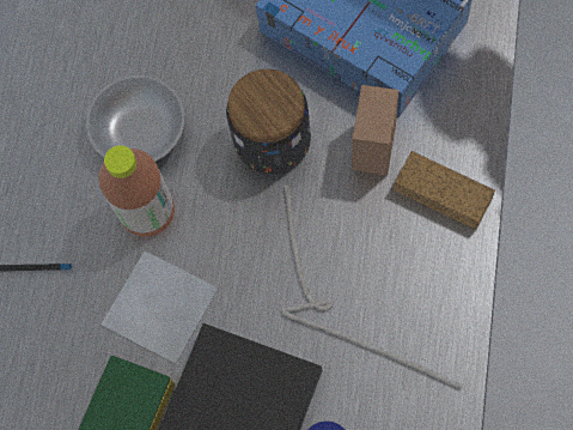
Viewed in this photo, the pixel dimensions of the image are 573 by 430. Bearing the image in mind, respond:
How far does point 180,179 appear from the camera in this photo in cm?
127.3

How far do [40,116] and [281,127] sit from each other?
0.311 meters

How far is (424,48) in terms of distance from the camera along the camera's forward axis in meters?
1.238

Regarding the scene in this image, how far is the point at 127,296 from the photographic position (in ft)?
4.035

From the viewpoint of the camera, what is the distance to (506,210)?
2044 millimetres

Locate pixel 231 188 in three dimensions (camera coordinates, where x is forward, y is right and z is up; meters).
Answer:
(1.266, -0.062, 0.030)

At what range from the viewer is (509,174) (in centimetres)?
206.6

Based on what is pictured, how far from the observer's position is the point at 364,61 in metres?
1.238

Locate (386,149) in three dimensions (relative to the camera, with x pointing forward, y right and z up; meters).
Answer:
(1.185, 0.107, 0.070)

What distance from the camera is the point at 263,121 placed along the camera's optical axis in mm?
1180

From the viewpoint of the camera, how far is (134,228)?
4.024 feet

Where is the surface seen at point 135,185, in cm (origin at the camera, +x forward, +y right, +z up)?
(113.8, -15.3, 3.0)

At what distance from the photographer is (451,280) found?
3.987 feet

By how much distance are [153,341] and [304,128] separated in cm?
28.1
